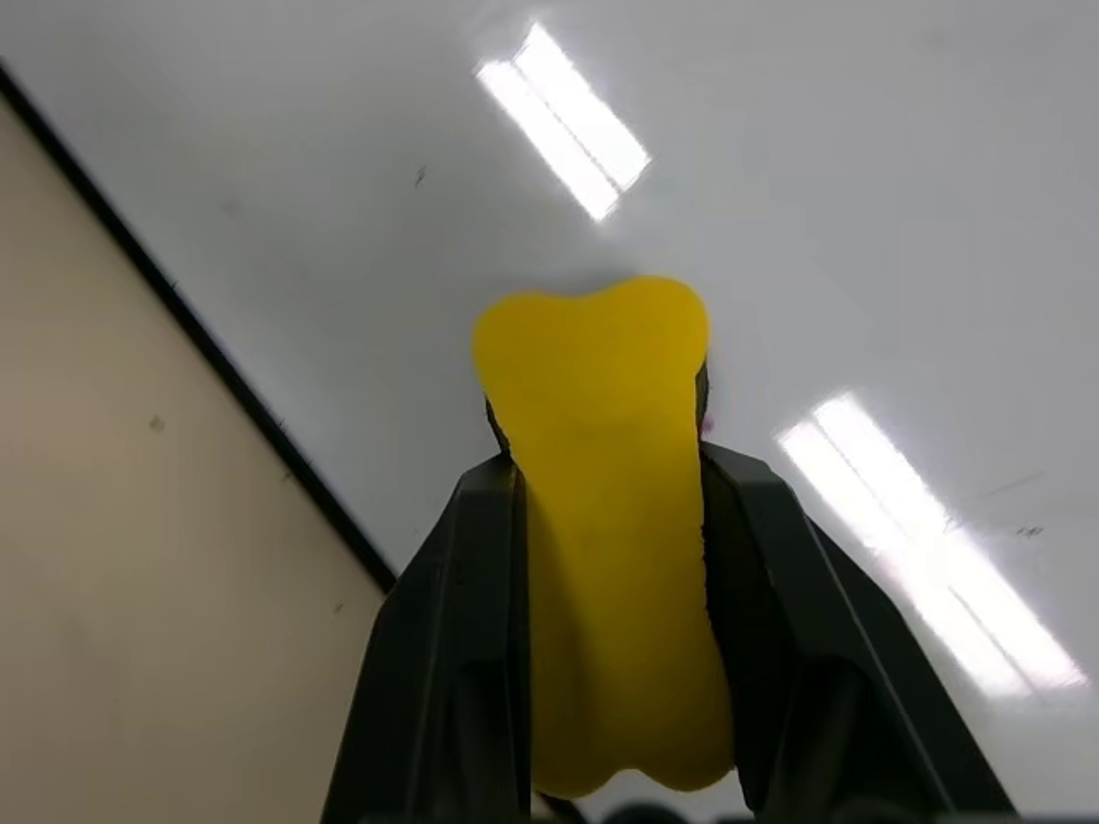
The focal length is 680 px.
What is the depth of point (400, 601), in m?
0.068
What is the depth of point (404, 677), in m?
0.061
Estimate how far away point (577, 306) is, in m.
0.090
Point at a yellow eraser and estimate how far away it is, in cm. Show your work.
Position in the image: (601, 517)
Opposite edges: (588, 295), (617, 772)
Apparent size = sqrt((617 - 588)^2 + (772 - 295)^2) = 478 px
Physical size ≈ 5.9 cm
Depth = focal length * physical size / apparent size = 680 * 5.9 / 478 = 8.4 cm
